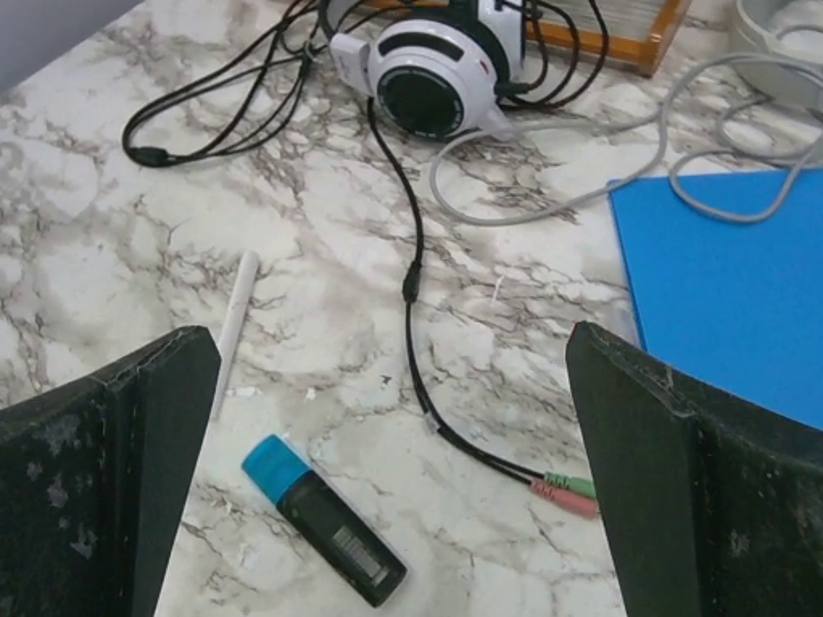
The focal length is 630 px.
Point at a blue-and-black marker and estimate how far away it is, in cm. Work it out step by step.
Pixel: (311, 506)
Edge pixels: (254, 449), (394, 589)
Span in the image = sqrt((394 - 254)^2 + (589 - 449)^2) = 198 px
Physical span: about 10.6 cm
Depth = focal length * physical span / span in the image = 630 * 10.6 / 198 = 33.7 cm
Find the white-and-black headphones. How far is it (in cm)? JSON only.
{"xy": [440, 68], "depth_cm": 42.4}
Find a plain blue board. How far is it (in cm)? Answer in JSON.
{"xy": [786, 310], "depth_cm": 36.0}
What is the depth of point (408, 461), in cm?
35.2
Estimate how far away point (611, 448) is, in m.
0.117
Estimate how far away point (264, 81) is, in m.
0.575
